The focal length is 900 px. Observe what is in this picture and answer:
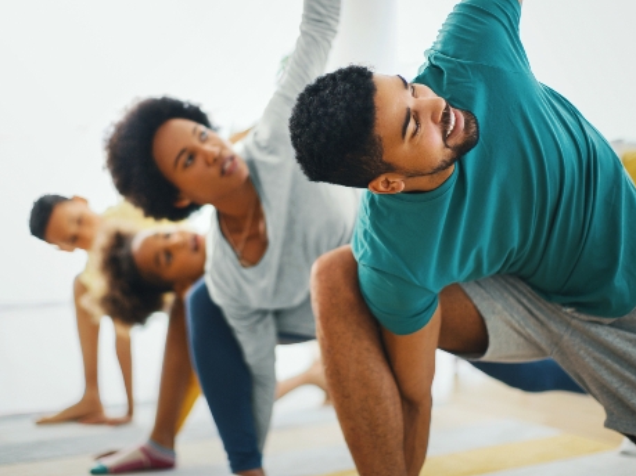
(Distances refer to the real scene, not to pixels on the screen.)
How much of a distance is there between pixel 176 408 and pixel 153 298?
465 mm

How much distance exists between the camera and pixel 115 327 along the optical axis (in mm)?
2831

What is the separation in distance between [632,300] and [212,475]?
1173 mm

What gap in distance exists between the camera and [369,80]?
1.32 m

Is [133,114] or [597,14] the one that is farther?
[597,14]

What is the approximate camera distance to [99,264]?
2.69 metres

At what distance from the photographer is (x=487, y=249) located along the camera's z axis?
1.48 m

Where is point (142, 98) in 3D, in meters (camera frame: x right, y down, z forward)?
(-0.45, -0.35, 2.29)

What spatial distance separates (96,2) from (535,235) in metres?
4.19

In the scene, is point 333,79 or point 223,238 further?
point 223,238

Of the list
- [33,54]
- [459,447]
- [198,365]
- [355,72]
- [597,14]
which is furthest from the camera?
[33,54]

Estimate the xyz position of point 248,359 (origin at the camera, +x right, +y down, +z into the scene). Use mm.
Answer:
(-157, 275, 2042)

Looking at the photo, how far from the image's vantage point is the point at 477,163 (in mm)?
1453

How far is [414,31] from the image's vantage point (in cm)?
428

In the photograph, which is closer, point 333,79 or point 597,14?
point 333,79

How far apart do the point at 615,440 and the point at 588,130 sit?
4.10 ft

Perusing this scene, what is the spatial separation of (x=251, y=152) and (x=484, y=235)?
0.83m

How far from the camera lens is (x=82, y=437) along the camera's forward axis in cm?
266

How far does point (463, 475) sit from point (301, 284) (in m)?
0.62

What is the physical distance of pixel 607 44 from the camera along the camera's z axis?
398cm

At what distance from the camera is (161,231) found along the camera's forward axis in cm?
259

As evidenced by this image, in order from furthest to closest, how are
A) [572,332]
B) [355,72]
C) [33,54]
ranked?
[33,54] > [572,332] > [355,72]

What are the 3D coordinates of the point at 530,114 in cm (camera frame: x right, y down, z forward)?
(34, -20, 148)
